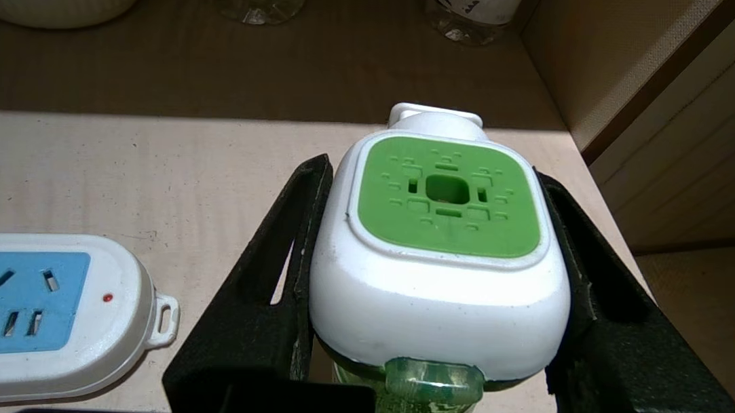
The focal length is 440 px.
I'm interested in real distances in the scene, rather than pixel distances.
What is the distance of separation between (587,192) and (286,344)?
252 mm

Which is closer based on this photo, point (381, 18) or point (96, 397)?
point (96, 397)

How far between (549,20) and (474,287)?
31.1 centimetres

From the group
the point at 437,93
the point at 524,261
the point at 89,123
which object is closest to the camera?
the point at 524,261

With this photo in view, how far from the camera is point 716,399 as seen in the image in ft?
0.204

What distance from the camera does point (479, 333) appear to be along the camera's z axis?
0.242 feet

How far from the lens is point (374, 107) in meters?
0.277

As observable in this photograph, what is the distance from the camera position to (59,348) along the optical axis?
14.7 cm

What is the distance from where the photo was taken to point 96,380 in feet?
0.510

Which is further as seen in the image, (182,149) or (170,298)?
(182,149)

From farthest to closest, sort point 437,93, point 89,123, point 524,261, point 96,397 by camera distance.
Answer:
point 437,93 > point 89,123 > point 96,397 > point 524,261

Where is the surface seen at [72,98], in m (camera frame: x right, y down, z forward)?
(-0.157, -0.058, 0.235)

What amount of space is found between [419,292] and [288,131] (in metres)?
0.196

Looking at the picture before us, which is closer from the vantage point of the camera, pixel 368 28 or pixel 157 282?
pixel 157 282

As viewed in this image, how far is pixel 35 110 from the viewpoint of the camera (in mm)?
227

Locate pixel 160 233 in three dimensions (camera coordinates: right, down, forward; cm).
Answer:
(-9.6, 1.2, 20.6)

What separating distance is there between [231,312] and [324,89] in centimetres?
22.1

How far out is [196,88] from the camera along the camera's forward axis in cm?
25.7

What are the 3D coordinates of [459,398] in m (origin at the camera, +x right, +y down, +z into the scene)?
(0.015, 0.032, 0.074)

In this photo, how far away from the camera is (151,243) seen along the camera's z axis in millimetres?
202

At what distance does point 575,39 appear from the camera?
291 mm

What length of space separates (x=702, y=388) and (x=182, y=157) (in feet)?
0.749

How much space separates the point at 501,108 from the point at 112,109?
24.0 cm
